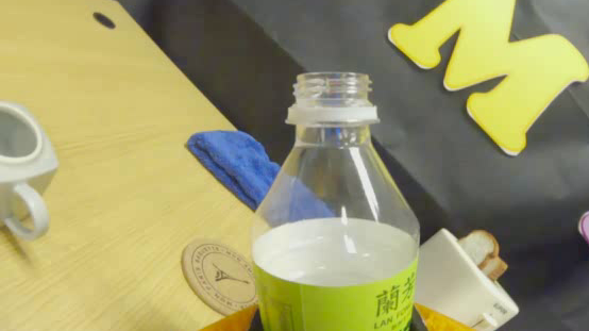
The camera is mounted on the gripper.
### At what distance from the camera does the bottle seen at [335, 299] appear?
a. 9.2 cm b. 6.2 cm c. 2.8 cm d. 4.2 cm
a

### Is the spot at [402, 326] less than 8 cm out from the lens?
a. Yes b. No
b

### If you measured from the camera, would the spot at [491, 139] or the spot at [226, 122] be closer?
a. the spot at [226, 122] b. the spot at [491, 139]
b

